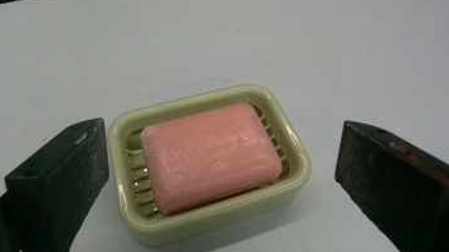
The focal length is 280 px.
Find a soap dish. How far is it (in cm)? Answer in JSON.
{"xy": [213, 210], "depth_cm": 15.6}
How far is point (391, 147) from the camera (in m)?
0.073
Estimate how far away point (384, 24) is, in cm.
29.9
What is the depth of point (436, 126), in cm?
22.8
